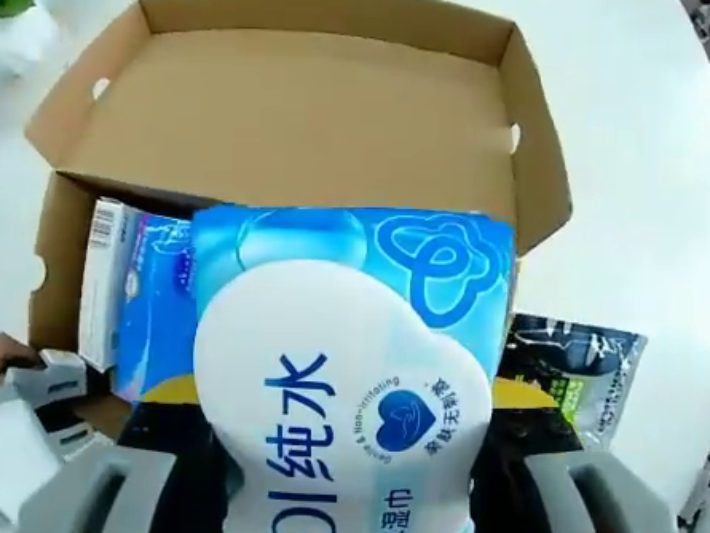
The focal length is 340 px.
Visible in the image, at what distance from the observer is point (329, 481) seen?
71 millimetres

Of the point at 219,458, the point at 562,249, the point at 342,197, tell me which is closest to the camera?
the point at 219,458

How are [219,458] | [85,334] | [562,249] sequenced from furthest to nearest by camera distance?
[562,249] → [85,334] → [219,458]

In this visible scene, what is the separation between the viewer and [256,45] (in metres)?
0.181

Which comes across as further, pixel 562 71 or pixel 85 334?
pixel 562 71

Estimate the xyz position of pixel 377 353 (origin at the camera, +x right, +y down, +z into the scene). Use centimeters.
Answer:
(0.5, 1.9, 7.0)

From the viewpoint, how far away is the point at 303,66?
0.575 ft

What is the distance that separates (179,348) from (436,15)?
0.260m

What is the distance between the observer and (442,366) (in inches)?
2.81

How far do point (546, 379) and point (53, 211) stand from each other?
0.373 m

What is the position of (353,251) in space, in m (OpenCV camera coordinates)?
(0.000, -0.003, 0.073)

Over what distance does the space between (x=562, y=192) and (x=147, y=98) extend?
23.8cm

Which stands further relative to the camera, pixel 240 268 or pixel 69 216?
pixel 69 216

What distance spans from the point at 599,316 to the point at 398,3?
282 millimetres

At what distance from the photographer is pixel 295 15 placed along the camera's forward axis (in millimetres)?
179

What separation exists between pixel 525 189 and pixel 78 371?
0.929 ft

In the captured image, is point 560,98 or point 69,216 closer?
point 69,216

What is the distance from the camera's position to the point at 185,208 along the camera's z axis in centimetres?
16.5

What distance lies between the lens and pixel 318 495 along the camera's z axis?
72 mm

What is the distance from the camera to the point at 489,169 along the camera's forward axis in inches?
6.25

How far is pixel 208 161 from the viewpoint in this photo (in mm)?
151

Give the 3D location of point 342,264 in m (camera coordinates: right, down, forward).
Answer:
(-0.003, 0.000, 0.072)

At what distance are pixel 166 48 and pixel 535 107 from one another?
25.1cm
